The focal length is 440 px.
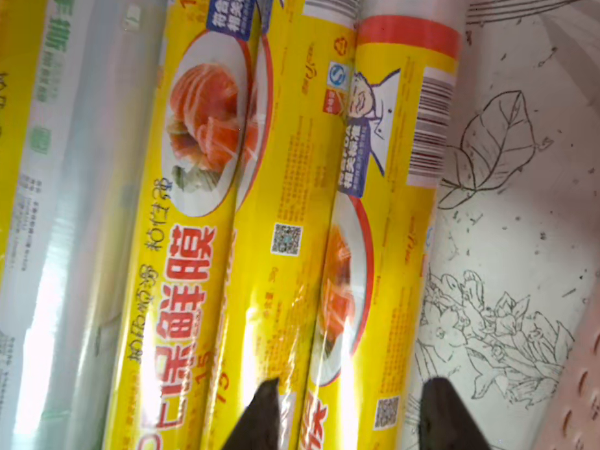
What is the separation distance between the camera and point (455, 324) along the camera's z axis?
18.9cm

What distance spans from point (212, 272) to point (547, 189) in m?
0.142

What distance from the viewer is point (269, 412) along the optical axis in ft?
0.303

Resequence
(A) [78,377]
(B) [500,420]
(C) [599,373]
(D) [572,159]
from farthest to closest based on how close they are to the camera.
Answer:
(A) [78,377], (B) [500,420], (D) [572,159], (C) [599,373]

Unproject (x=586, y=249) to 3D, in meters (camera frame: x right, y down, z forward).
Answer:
(0.117, 0.010, 0.168)

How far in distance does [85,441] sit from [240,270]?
0.369ft

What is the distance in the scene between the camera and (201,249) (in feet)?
0.608

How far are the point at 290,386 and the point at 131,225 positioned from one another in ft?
0.295

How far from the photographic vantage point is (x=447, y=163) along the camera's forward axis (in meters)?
0.180

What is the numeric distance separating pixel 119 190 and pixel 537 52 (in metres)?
0.181

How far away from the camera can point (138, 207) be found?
18.8cm

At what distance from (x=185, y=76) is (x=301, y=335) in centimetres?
10.4

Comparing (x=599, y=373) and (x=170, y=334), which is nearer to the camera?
(x=599, y=373)

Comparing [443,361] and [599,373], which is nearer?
[599,373]

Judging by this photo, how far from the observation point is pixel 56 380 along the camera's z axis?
0.680 feet

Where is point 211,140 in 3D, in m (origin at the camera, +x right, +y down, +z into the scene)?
(-0.034, -0.032, 0.176)

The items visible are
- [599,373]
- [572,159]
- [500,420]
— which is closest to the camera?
[599,373]

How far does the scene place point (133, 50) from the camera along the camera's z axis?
176 millimetres

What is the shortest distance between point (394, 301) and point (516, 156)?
0.077 meters

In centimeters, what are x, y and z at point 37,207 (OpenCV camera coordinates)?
(-10.2, -0.8, 18.7)

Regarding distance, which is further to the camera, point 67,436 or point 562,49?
point 67,436

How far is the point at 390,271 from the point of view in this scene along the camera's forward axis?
0.155 m

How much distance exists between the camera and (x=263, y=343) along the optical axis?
17.4cm
